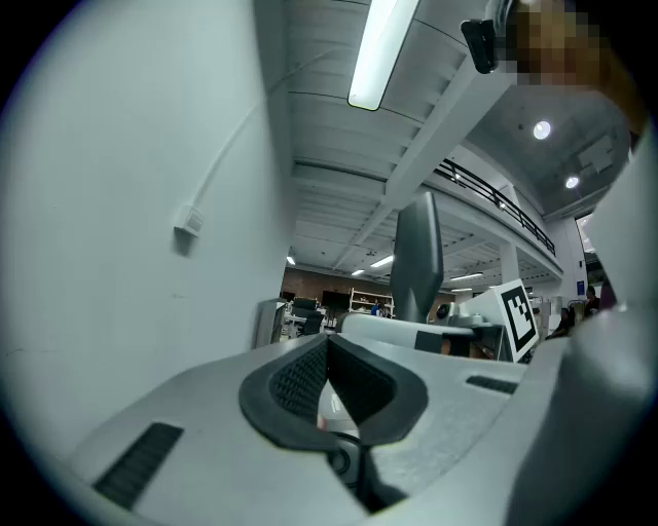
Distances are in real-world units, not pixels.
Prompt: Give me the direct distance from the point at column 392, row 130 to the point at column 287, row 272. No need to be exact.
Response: ~494 centimetres.

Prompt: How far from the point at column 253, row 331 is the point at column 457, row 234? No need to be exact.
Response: ~362 centimetres.

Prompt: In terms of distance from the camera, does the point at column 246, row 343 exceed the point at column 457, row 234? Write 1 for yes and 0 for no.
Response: 0

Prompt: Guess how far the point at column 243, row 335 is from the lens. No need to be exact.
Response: ~106 centimetres.

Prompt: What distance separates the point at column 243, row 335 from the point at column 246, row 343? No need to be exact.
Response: ~13 centimetres.

